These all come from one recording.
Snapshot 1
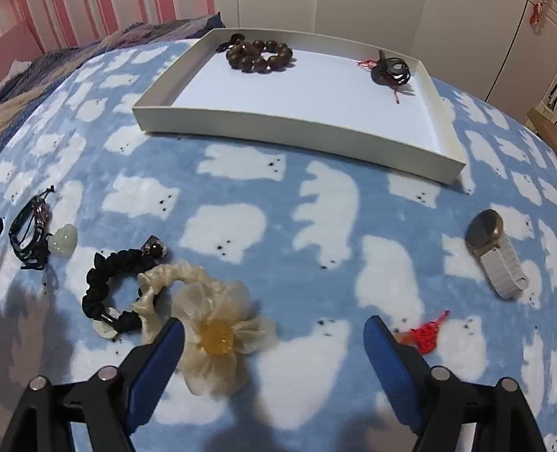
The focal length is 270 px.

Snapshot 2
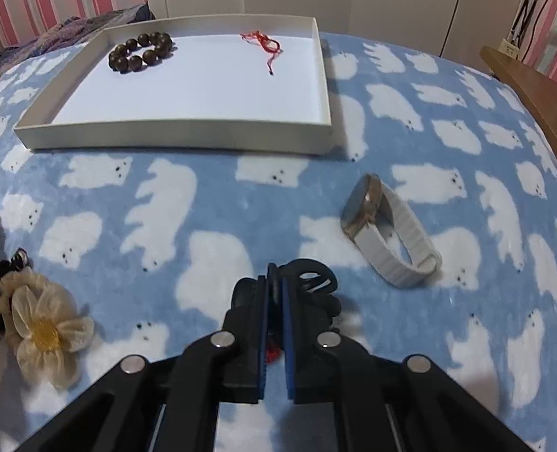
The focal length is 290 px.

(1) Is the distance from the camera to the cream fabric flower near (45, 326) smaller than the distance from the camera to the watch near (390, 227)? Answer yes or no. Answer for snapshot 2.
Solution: Yes
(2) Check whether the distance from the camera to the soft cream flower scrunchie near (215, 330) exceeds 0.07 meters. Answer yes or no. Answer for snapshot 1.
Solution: Yes
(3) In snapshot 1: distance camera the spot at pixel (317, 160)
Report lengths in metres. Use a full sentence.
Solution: From the lens, the spot at pixel (317, 160) is about 0.238 meters away.
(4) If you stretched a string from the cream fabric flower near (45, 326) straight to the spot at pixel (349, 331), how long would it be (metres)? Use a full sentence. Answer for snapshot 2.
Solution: The vector from the cream fabric flower near (45, 326) to the spot at pixel (349, 331) has a length of 0.194 meters.
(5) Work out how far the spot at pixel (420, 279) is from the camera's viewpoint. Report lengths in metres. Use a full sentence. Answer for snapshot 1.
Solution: The estimated depth of the spot at pixel (420, 279) from the camera is 0.183 meters.
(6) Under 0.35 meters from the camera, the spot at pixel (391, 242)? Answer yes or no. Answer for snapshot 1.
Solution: Yes
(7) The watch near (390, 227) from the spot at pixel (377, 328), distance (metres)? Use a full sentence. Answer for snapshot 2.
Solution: The watch near (390, 227) and the spot at pixel (377, 328) sit about 0.077 meters from each other.
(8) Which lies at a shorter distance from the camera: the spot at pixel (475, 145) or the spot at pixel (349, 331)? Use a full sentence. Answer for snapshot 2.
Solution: From the camera's viewpoint, the closer of the spot at pixel (475, 145) and the spot at pixel (349, 331) is the spot at pixel (349, 331).
